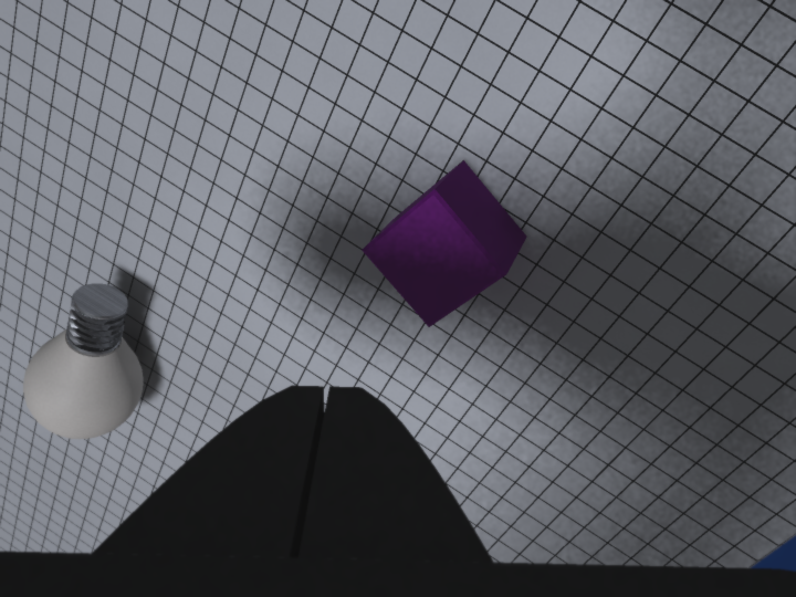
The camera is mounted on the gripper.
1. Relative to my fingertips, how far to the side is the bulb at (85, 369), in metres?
left by 0.086 metres
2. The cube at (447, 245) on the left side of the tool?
no
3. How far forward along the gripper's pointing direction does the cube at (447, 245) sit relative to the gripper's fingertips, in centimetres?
4.4 centimetres
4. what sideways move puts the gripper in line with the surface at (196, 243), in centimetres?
left by 5.0 centimetres
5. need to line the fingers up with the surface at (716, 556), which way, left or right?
right
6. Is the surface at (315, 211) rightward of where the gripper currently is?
no
